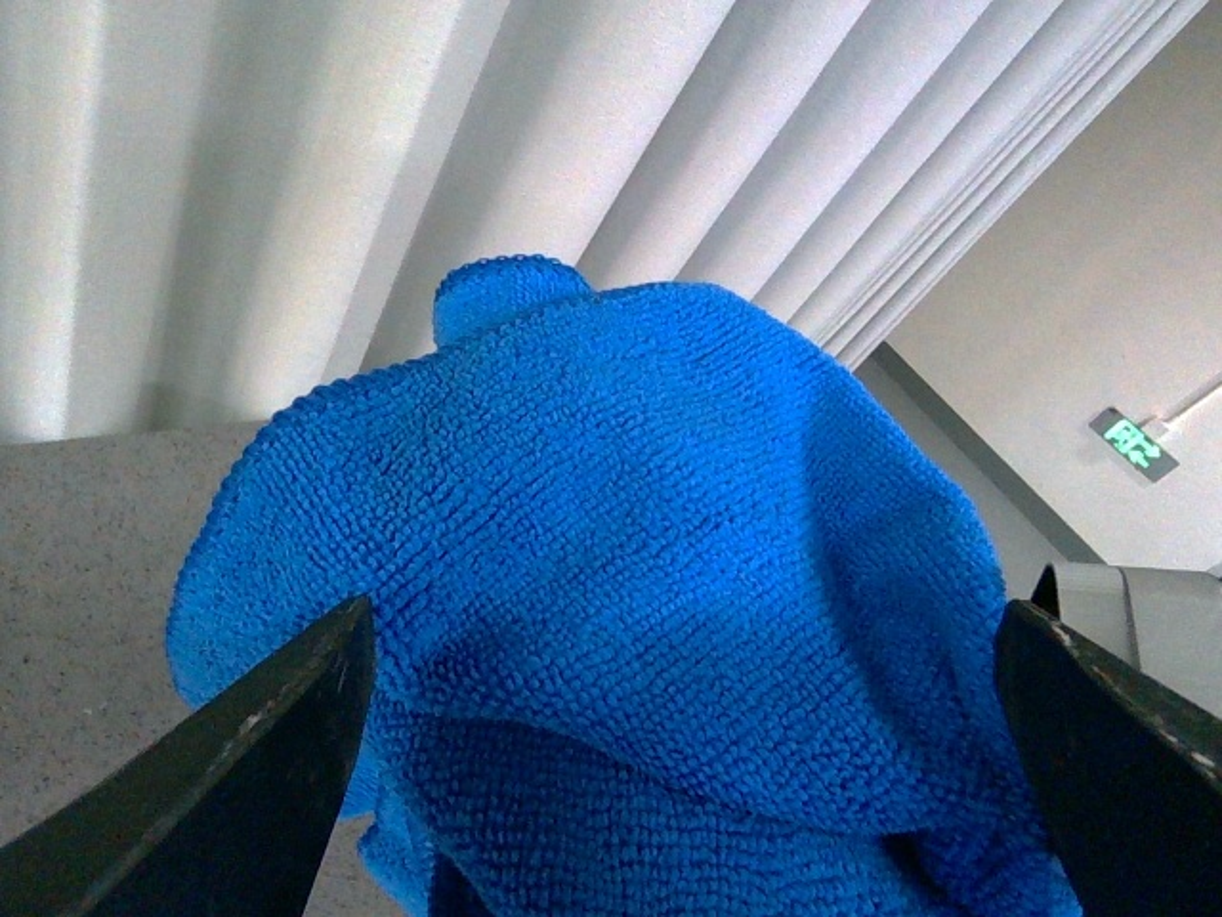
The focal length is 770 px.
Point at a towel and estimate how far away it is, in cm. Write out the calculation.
Location: (631, 553)
Endpoints: (178, 586), (1003, 586)
Apparent size = 1003 − 178 = 825 px
Real size ≈ 12.5 cm
Depth = focal length × real size ÷ apparent size = 770 × 12.5 ÷ 825 = 11.7 cm
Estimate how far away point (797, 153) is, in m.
0.632
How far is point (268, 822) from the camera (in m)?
0.075
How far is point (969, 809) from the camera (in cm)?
9.9
